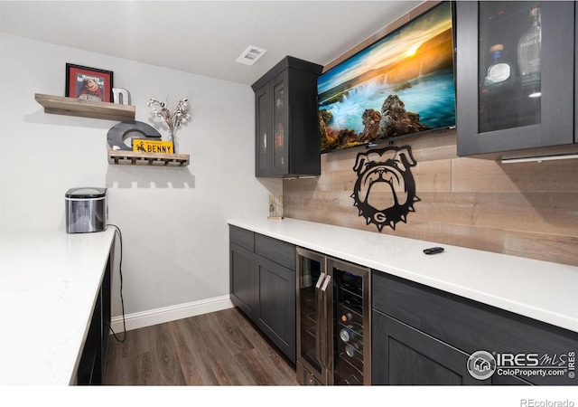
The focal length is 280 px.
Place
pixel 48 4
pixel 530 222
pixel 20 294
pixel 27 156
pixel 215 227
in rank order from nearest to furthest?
pixel 20 294 < pixel 530 222 < pixel 48 4 < pixel 27 156 < pixel 215 227

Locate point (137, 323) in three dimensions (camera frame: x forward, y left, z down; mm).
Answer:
(2559, 1377, 1089)

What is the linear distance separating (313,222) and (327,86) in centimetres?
121

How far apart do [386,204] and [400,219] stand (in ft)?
0.48

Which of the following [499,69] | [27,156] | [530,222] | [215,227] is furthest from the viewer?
[215,227]

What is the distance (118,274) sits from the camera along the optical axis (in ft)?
8.23

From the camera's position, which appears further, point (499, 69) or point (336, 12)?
point (336, 12)

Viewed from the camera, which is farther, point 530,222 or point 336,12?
point 336,12

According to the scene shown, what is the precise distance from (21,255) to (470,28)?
7.55 ft

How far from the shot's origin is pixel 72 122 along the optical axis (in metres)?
2.32

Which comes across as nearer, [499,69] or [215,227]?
[499,69]

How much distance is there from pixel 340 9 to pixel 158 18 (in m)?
1.23

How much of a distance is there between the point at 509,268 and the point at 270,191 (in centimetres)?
242

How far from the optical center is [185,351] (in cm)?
217

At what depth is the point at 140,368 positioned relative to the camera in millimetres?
1971

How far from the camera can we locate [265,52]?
236cm

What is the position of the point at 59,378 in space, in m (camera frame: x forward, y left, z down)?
(0.49, 0.40, 0.30)

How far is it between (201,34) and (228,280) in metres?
2.28

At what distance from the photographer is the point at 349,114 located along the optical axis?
2166mm

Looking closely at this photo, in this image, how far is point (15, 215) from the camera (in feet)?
7.04

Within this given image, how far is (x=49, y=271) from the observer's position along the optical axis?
1.10 meters

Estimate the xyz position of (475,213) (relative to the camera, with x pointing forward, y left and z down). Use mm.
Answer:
(1513, -1004, 56)

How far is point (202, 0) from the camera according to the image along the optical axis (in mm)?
1722
